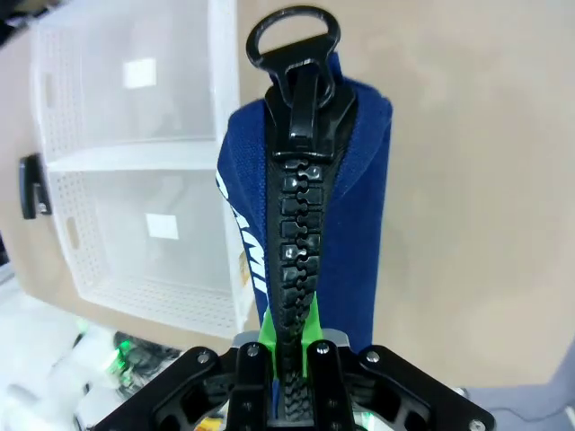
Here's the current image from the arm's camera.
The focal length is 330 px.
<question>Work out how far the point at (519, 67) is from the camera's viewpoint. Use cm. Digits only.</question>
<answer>25.0</answer>
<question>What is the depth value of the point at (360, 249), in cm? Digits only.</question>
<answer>14.1</answer>
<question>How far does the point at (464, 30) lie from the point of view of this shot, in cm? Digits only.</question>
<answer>25.4</answer>
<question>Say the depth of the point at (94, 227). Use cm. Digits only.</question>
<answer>45.2</answer>
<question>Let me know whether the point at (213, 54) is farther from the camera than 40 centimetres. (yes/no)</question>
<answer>no</answer>
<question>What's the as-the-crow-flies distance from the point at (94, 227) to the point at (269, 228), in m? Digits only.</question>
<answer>0.459</answer>
